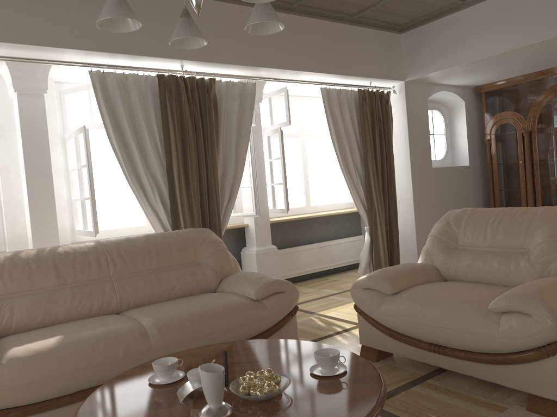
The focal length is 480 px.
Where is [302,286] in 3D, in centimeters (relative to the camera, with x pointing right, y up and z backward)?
(28, -90, -554)

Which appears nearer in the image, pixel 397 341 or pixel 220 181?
pixel 397 341

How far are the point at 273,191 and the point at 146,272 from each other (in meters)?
2.42

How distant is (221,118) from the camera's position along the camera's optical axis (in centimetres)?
446

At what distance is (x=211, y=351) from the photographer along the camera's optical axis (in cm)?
231

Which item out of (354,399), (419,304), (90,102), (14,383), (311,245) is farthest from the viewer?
(311,245)

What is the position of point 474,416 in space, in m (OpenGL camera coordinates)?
(0.92, -0.98, -2.26)

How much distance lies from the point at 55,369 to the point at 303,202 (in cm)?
416

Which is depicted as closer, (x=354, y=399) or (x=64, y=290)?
(x=354, y=399)

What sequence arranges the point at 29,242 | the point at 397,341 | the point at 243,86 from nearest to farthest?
the point at 397,341
the point at 29,242
the point at 243,86

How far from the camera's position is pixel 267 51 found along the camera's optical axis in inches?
181

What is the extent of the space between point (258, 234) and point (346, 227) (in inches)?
66.0

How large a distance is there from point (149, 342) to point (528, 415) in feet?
6.25

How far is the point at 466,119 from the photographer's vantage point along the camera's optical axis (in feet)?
21.2

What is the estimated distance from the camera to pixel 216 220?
14.2 ft

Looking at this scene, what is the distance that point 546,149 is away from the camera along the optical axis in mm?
5885

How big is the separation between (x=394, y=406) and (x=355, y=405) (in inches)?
36.8

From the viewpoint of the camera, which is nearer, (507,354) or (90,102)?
(507,354)

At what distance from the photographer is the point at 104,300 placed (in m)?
2.98

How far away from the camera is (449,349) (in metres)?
2.59

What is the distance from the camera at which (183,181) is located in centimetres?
415

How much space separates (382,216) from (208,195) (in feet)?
7.16

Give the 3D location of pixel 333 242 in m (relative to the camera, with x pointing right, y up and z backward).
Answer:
(0.69, -0.43, -6.09)
